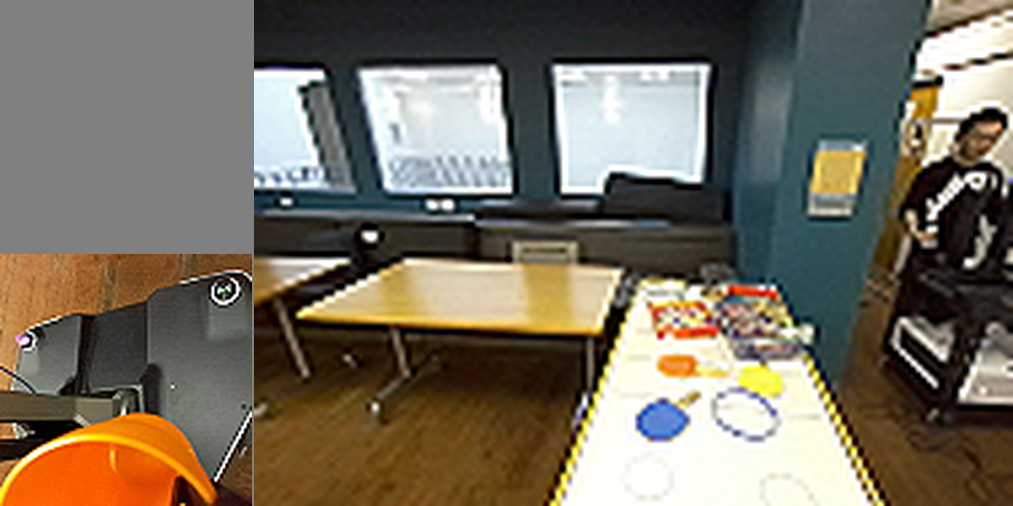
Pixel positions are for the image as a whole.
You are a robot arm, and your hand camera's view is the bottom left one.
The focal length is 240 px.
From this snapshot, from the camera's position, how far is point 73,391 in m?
0.59

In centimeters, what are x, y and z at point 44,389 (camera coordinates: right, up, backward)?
(-20.0, -2.3, -63.3)

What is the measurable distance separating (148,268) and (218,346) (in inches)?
21.55

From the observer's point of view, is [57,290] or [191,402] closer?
[191,402]

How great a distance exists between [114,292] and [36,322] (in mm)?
403

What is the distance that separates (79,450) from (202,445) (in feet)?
1.03

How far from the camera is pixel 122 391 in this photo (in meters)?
0.48

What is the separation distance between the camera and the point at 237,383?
16.31 inches

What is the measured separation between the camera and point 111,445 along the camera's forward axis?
0.18 m

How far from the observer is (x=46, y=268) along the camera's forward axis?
1135 millimetres

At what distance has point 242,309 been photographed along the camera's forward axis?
437 millimetres

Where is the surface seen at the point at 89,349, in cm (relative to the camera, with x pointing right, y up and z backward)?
(-8.9, 7.8, -62.7)

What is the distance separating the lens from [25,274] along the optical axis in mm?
1203

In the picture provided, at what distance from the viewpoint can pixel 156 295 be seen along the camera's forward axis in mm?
530

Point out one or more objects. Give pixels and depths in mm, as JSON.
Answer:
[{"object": "small orange bowl", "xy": [108, 472], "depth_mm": 184}]

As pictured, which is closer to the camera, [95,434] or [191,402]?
[95,434]

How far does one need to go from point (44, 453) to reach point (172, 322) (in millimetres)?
420

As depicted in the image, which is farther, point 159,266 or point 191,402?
point 159,266
